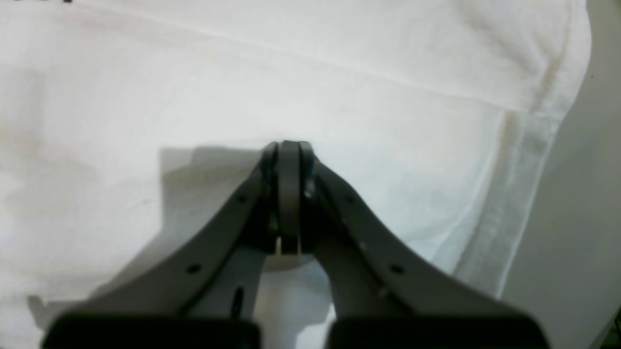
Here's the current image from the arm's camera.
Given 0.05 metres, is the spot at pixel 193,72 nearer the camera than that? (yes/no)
No
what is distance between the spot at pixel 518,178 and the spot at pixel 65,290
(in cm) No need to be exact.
Around 24 centimetres
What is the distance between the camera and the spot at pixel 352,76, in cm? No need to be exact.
Around 13 centimetres
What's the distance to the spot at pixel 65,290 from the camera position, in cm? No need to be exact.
Around 12 centimetres
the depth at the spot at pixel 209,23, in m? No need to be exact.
Around 0.11 metres
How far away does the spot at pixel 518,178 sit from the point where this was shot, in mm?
Around 153 millimetres
